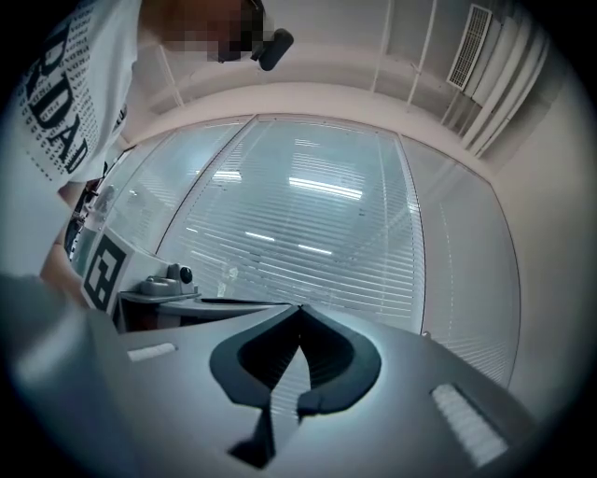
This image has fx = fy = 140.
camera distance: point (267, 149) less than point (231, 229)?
no
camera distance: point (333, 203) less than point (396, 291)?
no
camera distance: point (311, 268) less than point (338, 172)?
yes
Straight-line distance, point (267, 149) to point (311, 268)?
56.7 cm
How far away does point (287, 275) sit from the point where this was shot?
37.4 cm
